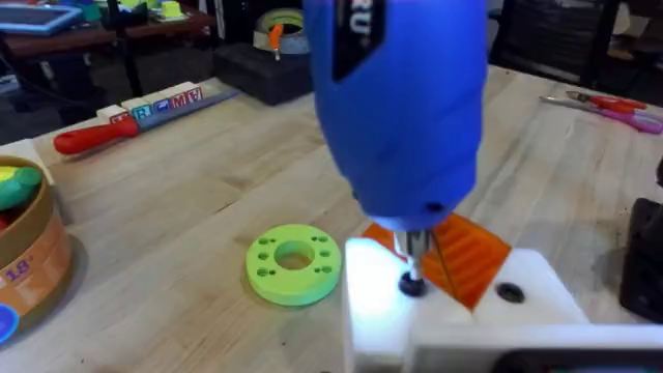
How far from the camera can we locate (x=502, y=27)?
5.493 ft

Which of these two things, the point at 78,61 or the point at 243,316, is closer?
the point at 243,316

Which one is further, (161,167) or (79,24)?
(79,24)

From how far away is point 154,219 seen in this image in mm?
411

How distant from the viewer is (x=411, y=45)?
0.072 meters

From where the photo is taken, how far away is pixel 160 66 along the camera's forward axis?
3.005 metres

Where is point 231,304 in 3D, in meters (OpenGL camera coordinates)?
(-0.085, -0.099, -0.330)

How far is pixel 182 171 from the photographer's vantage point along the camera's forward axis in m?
0.483

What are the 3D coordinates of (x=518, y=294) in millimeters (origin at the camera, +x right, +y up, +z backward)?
(56, -31, -112)

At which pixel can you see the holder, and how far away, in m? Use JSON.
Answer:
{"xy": [455, 310], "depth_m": 0.105}

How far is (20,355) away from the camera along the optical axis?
285mm

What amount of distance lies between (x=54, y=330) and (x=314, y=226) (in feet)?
0.800

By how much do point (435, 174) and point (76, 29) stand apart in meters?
1.559

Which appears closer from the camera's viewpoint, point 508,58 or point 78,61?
point 78,61

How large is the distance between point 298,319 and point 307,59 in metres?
0.489

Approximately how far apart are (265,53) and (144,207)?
37.1 centimetres

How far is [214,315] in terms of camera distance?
32.0 centimetres

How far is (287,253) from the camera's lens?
37.1 cm
